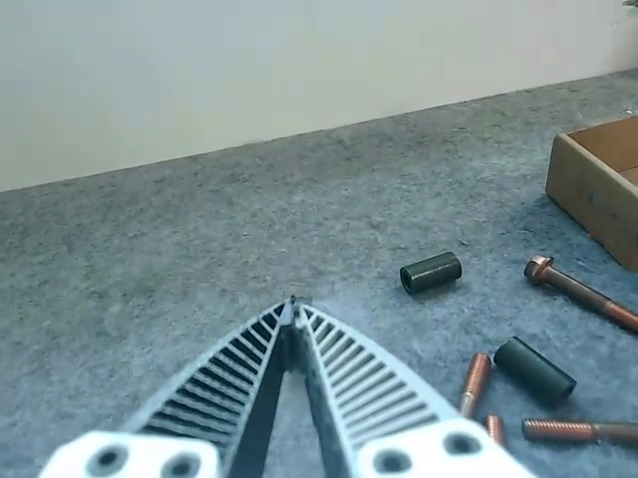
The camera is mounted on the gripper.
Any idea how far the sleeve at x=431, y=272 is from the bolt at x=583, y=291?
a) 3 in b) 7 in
a
